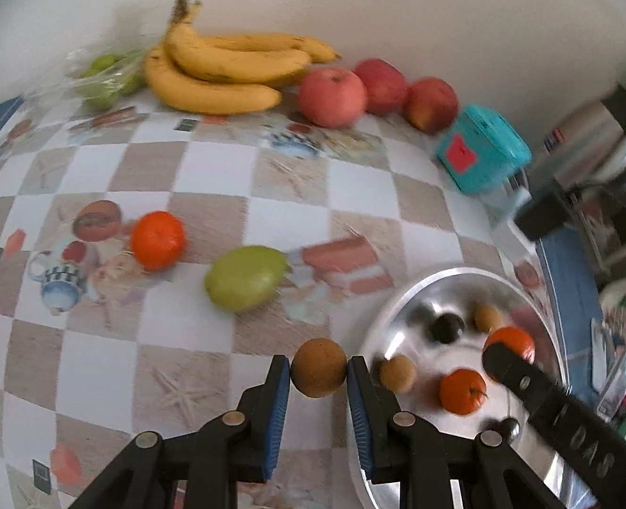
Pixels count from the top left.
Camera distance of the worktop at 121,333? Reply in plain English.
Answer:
Approximately 163 millimeters.
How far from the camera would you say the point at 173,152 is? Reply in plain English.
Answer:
Somewhere near 239 millimeters.
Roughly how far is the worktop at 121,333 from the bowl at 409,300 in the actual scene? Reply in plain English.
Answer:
Somewhere around 201 millimeters.
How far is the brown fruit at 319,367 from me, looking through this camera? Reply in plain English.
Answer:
Roughly 112 millimeters from the viewpoint.
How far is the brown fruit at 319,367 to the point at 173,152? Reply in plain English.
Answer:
About 234 millimeters.
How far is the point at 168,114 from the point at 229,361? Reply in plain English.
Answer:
They're about 265 millimeters apart.
